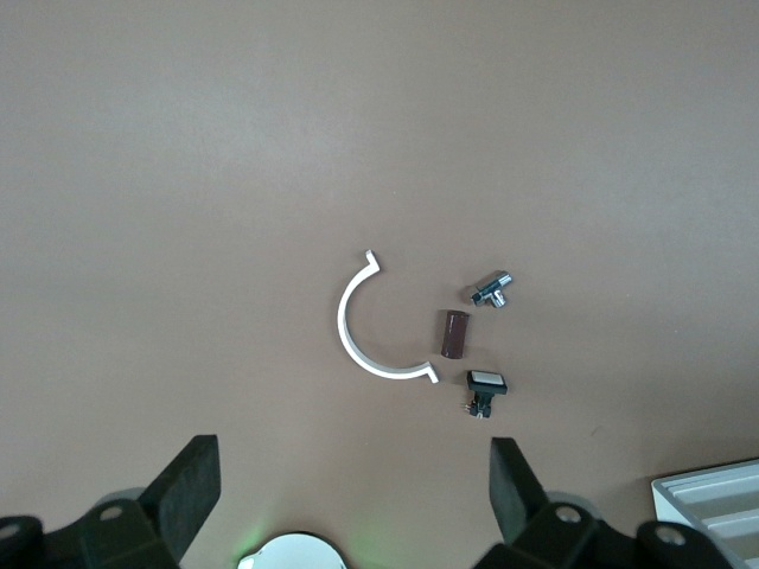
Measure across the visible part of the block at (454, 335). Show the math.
Physical size ~ 6.5 cm
Opposite edges: (452, 358), (458, 310)
Apparent size = sqrt((458 - 452)**2 + (358 - 310)**2) = 48 px
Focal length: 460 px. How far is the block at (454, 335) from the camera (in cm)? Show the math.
Distance = focal length * physical size / apparent size = 460 * 6.5 / 48 = 62.3 cm
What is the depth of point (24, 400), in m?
0.672
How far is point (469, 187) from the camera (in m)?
0.600
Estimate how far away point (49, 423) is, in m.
0.678
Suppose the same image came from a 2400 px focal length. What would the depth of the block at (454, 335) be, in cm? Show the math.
Distance = focal length * physical size / apparent size = 2400 * 6.5 / 48 = 325.0 cm
